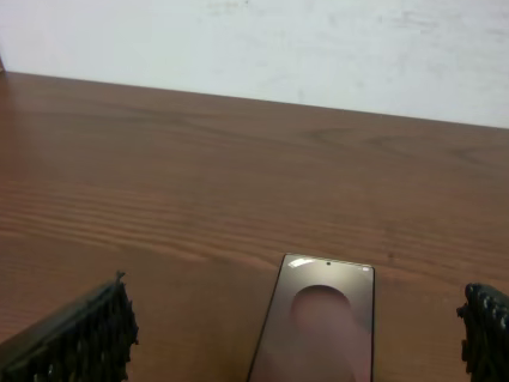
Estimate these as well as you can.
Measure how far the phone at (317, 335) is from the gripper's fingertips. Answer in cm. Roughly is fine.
20
